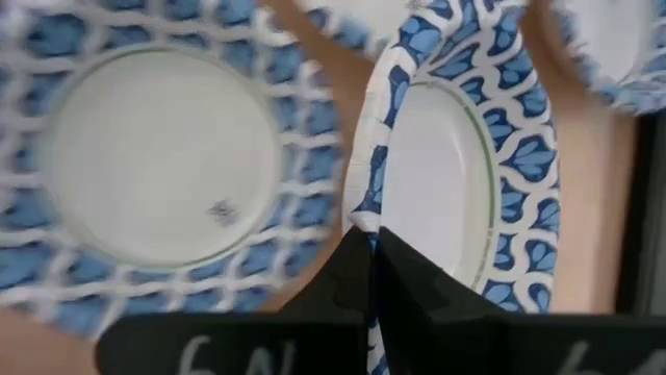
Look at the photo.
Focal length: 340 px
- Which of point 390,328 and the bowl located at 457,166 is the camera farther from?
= bowl located at 457,166
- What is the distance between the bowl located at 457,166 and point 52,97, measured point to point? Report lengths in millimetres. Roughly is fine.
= 205
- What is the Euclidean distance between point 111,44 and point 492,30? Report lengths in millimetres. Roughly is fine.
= 177
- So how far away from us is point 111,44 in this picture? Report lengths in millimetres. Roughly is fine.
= 163
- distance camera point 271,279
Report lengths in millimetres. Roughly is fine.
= 191
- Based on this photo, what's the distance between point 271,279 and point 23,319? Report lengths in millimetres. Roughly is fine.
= 141
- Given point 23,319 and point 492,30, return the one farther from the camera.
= point 23,319
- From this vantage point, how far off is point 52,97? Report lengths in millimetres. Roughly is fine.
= 159
